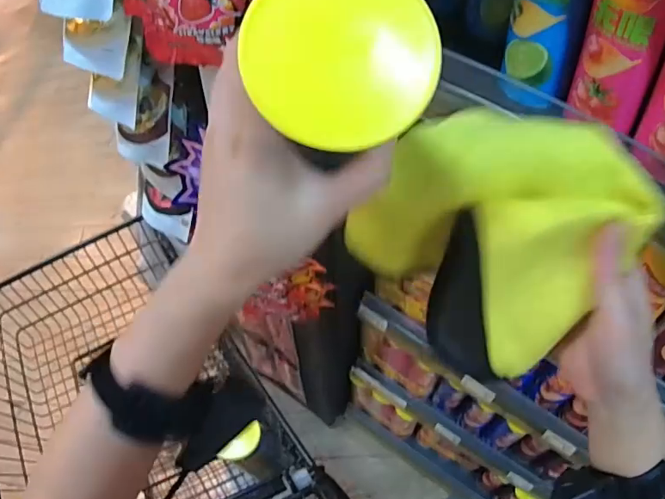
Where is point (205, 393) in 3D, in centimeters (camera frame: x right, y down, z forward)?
(-7.7, 8.9, 30.9)

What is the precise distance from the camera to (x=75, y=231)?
1863mm

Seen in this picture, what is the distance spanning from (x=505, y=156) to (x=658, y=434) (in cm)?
21.6

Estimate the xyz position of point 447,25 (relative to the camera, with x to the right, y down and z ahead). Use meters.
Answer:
(0.126, -0.236, 0.519)

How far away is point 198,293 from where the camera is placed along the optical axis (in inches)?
10.23

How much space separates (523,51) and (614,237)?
0.227 meters

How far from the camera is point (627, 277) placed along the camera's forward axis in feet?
0.871

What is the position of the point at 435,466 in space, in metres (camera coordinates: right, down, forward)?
(0.281, 0.577, 1.307)

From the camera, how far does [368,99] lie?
0.168m

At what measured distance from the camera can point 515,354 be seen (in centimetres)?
31.4

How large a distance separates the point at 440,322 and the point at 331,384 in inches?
34.19

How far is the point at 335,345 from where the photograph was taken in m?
1.047

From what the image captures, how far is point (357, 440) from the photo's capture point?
4.821 ft

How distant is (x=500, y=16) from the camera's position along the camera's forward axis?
1.554 ft

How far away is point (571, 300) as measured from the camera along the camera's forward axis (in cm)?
28.6
